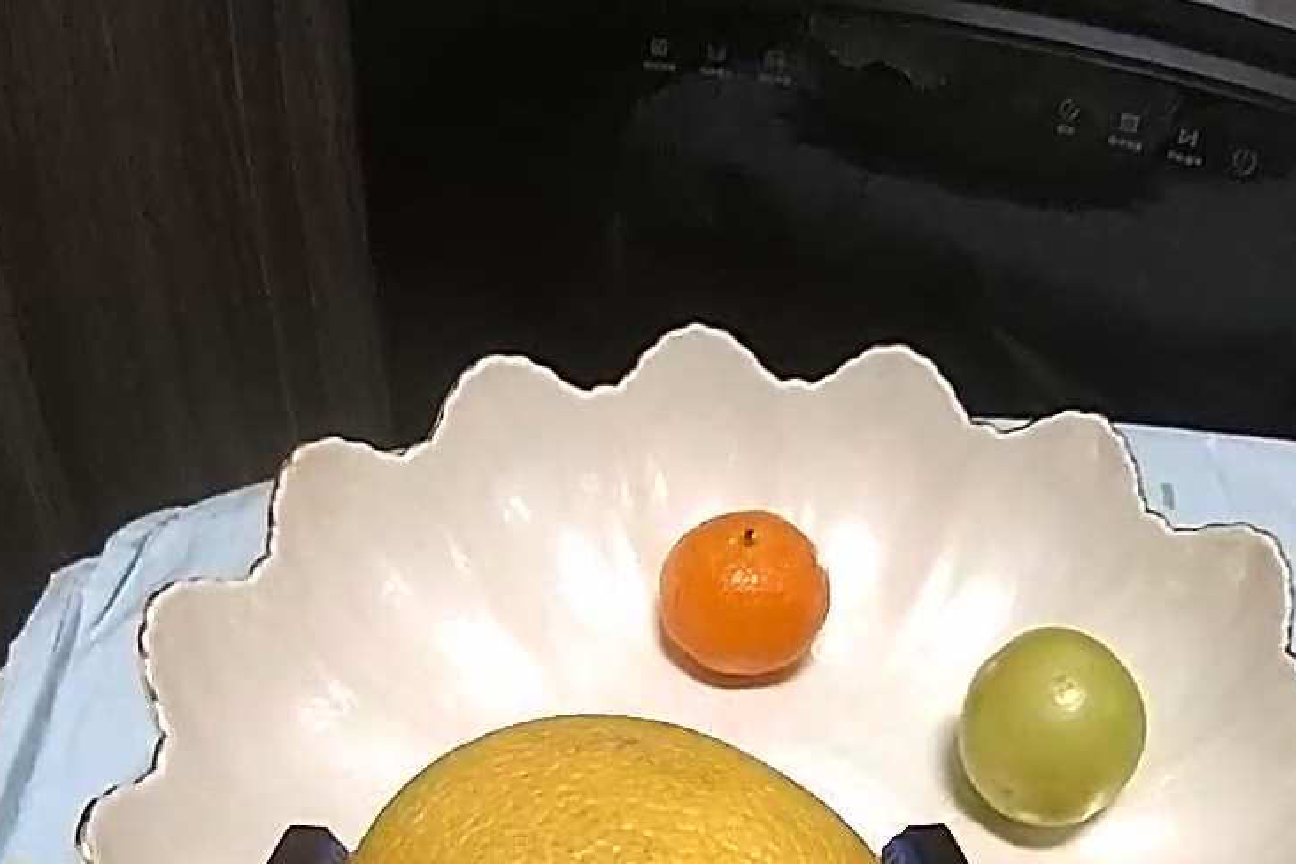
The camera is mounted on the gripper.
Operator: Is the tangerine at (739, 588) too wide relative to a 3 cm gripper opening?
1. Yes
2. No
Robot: 1
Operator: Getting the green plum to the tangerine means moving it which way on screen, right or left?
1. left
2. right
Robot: 1
